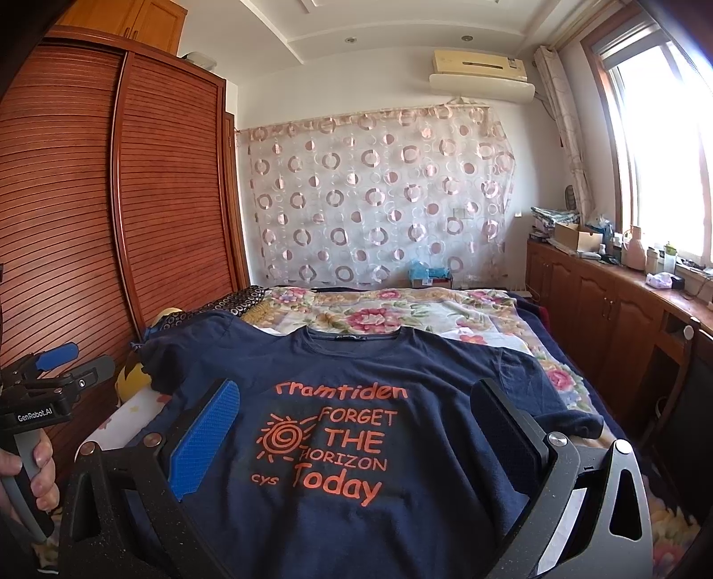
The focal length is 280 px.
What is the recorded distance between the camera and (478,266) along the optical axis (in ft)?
6.42

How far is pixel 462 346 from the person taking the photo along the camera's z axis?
420mm

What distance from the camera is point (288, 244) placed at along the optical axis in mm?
2156

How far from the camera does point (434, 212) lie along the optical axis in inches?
75.09

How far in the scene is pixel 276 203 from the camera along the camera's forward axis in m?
2.05

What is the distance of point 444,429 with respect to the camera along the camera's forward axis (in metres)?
0.25

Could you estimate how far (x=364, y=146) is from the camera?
5.962 feet

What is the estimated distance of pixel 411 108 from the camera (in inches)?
65.05

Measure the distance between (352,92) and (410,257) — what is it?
1.41 meters

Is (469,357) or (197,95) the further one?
(197,95)

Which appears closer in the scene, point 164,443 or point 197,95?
point 164,443

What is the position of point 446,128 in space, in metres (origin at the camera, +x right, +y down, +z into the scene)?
(0.672, -1.291, 1.657)

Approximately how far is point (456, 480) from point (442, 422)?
0.08m

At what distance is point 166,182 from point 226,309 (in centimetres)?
77.8

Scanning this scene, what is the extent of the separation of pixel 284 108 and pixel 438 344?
7.355 feet

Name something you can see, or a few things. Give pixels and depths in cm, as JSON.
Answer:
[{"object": "T-shirt", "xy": [357, 446], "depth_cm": 25.6}]

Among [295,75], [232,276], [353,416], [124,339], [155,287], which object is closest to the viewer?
[353,416]

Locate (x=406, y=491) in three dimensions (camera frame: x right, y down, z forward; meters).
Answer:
(0.044, 0.162, 0.196)
